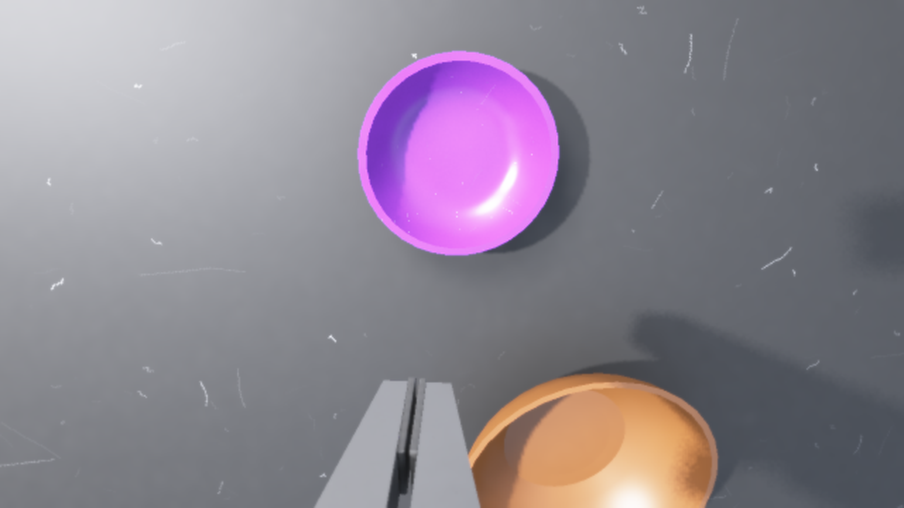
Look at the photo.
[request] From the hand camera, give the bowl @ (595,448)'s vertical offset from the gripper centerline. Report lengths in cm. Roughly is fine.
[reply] down 14 centimeters
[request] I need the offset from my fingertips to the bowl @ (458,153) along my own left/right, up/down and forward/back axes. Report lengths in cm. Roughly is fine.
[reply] right 1 centimeter, then up 3 centimeters, then forward 11 centimeters
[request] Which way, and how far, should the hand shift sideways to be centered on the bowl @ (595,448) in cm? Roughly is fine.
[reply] right 9 centimeters
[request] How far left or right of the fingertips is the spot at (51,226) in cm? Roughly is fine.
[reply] left 16 centimeters
